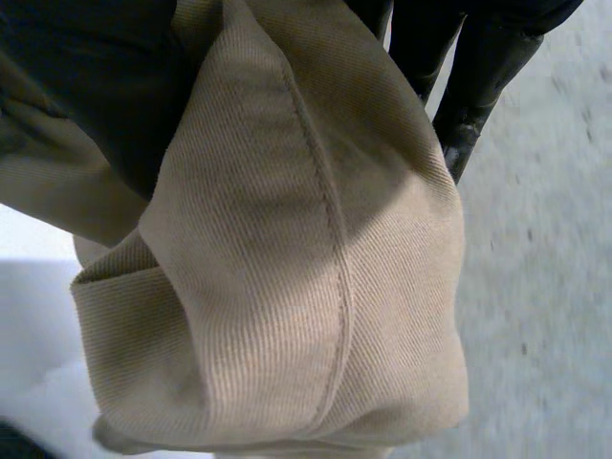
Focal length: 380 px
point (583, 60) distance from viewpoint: 461 millimeters
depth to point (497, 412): 430 millimeters
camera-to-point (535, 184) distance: 452 millimeters
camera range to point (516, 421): 427 millimeters
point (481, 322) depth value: 443 millimeters
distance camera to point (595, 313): 430 millimeters
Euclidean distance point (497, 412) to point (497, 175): 279 millimeters
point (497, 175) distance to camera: 458 millimeters
